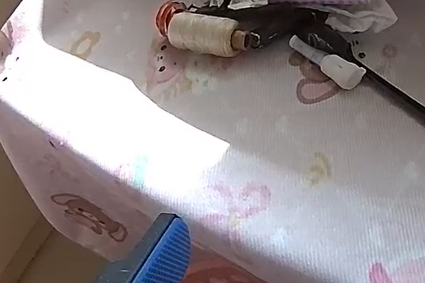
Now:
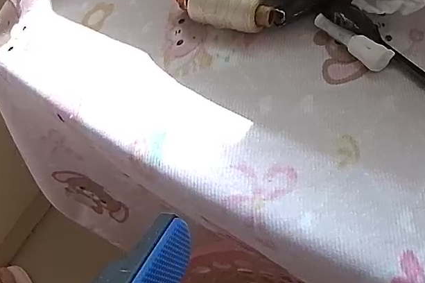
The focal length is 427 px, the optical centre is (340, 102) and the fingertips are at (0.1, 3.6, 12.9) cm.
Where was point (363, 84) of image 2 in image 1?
[335, 103]
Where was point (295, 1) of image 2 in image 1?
[269, 23]
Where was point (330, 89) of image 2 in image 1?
[304, 108]
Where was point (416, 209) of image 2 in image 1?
[386, 223]
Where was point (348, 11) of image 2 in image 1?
[322, 31]
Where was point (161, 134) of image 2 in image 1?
[143, 158]
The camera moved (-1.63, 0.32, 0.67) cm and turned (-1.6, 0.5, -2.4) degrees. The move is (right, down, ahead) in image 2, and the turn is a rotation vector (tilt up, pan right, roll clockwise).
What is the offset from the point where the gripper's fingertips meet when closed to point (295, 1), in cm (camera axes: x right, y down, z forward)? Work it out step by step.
In image 1: (269, 23)
Lens distortion: small
Corrected for the turn = (269, 23) rotated by (1.6, -0.5, 2.4) degrees = (268, 7)
Parallax in x = 268 - 295 = -27 px
Pixels from centre = 268 - 340 = -72 px
Depth = (focal length × move right - pixels from centre × move ahead) / parallax = (427 × (-1.63) - (-72) × 0.67) / (-27) = (-696.01 - (-48.24)) / (-27) = -647.77 / (-27) = 24.0 cm
Right of the camera = (x - centre x) × depth / focal length = (295 - 340) × 24.0 / 427 = -2.5 cm
Down from the camera = (y - centre y) × depth / focal length = (1 - 102) × 24.0 / 427 = -5.7 cm
From the fingertips = (right, down, depth) - fingertips = (-2.5, -5.7, 24.0) - (0.1, 3.6, 12.9) = (-2.6, -9.3, 11.1) cm
Between the fingers? no
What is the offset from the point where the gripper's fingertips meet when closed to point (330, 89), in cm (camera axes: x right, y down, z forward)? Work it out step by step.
In image 1: (304, 108)
Lens distortion: small
Corrected for the turn = (304, 108) rotated by (1.6, -0.5, 2.4) degrees = (300, 94)
Parallax in x = 300 - 330 = -30 px
Pixels from centre = 300 - 340 = -40 px
Depth = (focal length × move right - pixels from centre × move ahead) / parallax = (427 × (-1.63) - (-40) × 0.67) / (-30) = (-696.01 - (-26.8)) / (-30) = -669.21 / (-30) = 22.3 cm
Right of the camera = (x - centre x) × depth / focal length = (330 - 340) × 22.3 / 427 = -0.5 cm
Down from the camera = (y - centre y) × depth / focal length = (89 - 102) × 22.3 / 427 = -0.7 cm
From the fingertips = (right, down, depth) - fingertips = (-0.5, -0.7, 22.3) - (0.1, 3.6, 12.9) = (-0.6, -4.3, 9.4) cm
Between the fingers? no
